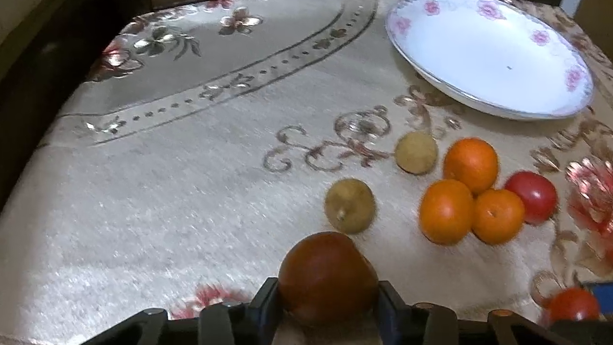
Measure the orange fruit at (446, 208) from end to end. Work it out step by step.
Physical span ~ 3.3 cm
Edges: (444, 244), (448, 179)
Span in pixels = sqrt((448 - 444)**2 + (244 - 179)**2) = 65 px
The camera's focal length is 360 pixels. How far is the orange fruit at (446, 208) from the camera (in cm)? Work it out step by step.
Depth = focal length * physical span / span in pixels = 360 * 3.3 / 65 = 18.3 cm
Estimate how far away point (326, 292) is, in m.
0.133
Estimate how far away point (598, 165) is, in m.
0.217
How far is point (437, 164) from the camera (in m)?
0.217
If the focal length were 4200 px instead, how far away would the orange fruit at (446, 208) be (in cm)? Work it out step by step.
Depth = focal length * physical span / span in pixels = 4200 * 3.3 / 65 = 213.2 cm
